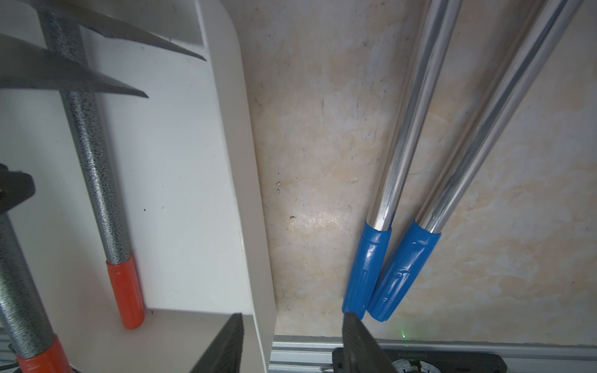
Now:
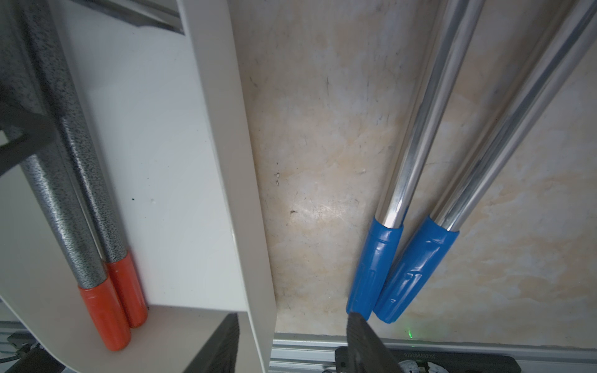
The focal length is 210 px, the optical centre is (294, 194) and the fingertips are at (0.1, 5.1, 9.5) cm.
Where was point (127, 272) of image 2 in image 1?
[128, 274]
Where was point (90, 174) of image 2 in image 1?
[104, 182]
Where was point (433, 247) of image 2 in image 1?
[419, 248]
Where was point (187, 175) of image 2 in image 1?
[196, 184]
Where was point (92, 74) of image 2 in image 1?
[115, 96]
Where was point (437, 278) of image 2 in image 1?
[425, 278]
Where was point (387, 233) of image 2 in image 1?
[378, 236]
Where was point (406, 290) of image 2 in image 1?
[396, 289]
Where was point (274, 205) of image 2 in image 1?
[275, 211]
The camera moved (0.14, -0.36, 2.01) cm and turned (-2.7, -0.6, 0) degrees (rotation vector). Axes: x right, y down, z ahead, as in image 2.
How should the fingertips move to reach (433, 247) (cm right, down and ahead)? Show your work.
Match in image 1: (419, 248)
Lens distortion: small, but non-square pixels can throw off triangulation
Estimated depth ≈ 16.9 cm
Right of the camera ≈ 11.2 cm
Down from the camera ≈ 4.0 cm
From the fingertips = (right, down, depth) - fingertips = (11.2, 4.0, 16.9) - (0.1, 5.1, 9.5) = (11.1, -1.1, 7.4) cm
Would the fingertips close on that exact spot? no
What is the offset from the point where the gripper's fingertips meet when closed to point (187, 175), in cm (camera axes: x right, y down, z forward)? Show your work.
Match in image 1: (196, 184)
Lens distortion: small
Corrected for the turn = (196, 184) rotated by (2.7, 0.6, 0) degrees = (198, 174)
Parallax in x = 198 - 187 = 11 px
Pixels from centre = 198 - 294 = -96 px
Depth = (focal length × move right - pixels from centre × move ahead) / parallax = (210 × 0.14 - (-96) × 2.01) / 11 = (29.4 - (-192.96)) / 11 = 222.36 / 11 = 20.2 cm
Right of the camera = (x - centre x) × depth / focal length = (187 - 294) × 20.2 / 210 = -10.3 cm
Down from the camera = (y - centre y) × depth / focal length = (175 - 194) × 20.2 / 210 = -1.8 cm
From the fingertips = (right, down, depth) - fingertips = (-10.3, -1.8, 20.2) - (0.1, 5.1, 9.5) = (-10.4, -6.9, 10.7) cm
Would the fingertips close on that exact spot? no
